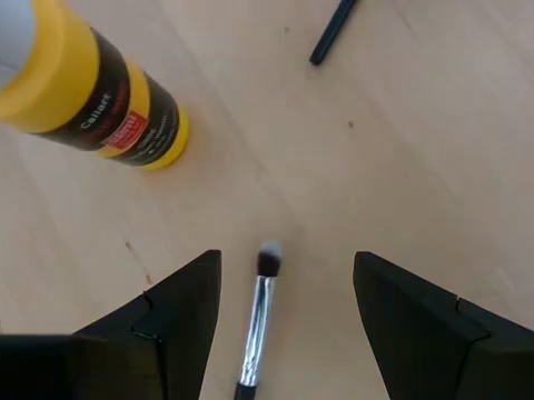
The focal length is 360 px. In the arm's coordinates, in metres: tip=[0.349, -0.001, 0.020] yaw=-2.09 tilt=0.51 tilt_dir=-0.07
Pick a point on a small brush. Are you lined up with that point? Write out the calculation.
Small brush: pixel (270, 249)
Going straight down, the gripper lands at: (297, 261)
Offset right in the image ≈ -0.011 m
Offset up in the image ≈ 0.004 m
Image right, in the arm's axes = (cos(yaw), sin(yaw)) = (cos(-2.09), sin(-2.09)) = (-0.496, -0.868)
Image up, in the arm's axes = (-sin(yaw), cos(yaw)) = (0.868, -0.496)
Move = offset right · image right + offset up · image up = -0.011 · (-0.496, -0.868) + 0.004 · (0.868, -0.496) = (0.009, 0.008) m
Target = tip + move = (0.349, -0.001) + (0.009, 0.008) = (0.358, 0.007) m
Distance to move = √(0.009² + 0.008²) = 0.012 m
Lined up (within 0.02 m)? 0.012 < 0.02, so yes
